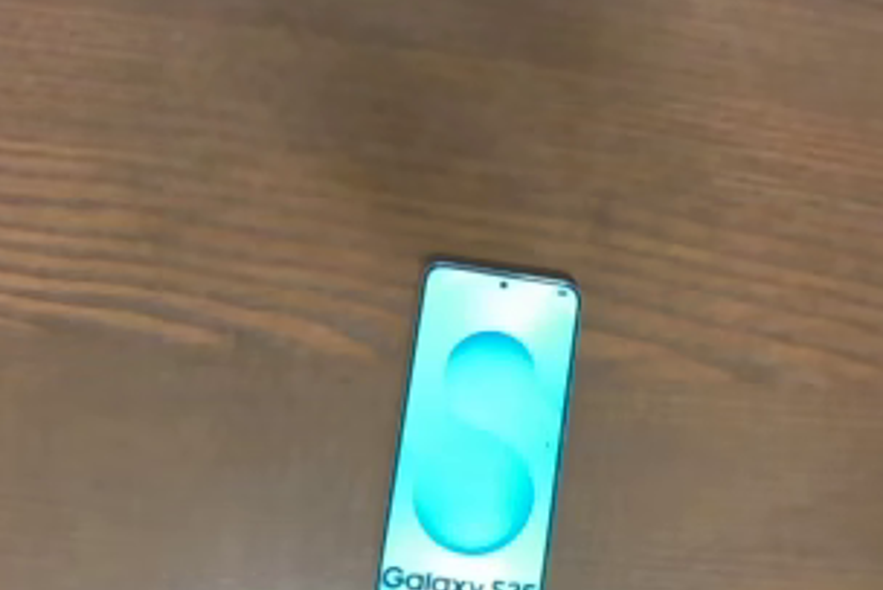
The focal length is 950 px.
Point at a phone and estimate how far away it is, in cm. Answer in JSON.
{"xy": [498, 318], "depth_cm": 40.7}
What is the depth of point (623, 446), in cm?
41.6
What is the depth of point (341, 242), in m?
0.410
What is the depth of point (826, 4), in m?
0.461
